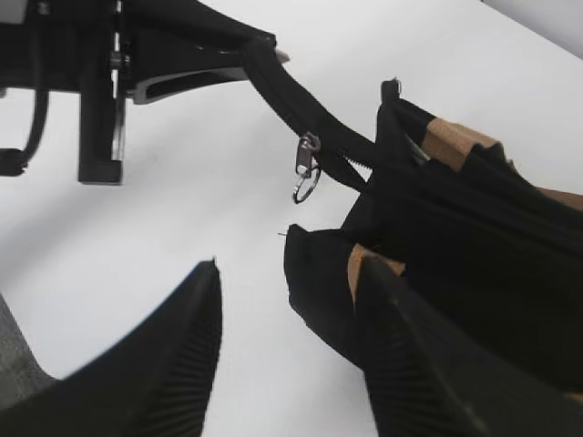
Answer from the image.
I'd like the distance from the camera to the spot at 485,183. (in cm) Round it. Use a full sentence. The range from the camera to the spot at 485,183 is 23 centimetres.
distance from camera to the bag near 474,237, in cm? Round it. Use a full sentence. Looking through the camera, the bag near 474,237 is about 21 centimetres away.
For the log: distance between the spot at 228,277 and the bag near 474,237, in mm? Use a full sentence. The actual distance between the spot at 228,277 and the bag near 474,237 is close to 260 millimetres.
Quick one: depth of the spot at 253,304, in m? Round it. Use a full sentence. In camera coordinates, the spot at 253,304 has a depth of 0.40 metres.
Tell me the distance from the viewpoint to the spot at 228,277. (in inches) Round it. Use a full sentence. From the viewpoint of this photo, the spot at 228,277 is 16 inches away.
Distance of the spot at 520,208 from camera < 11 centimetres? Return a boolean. false
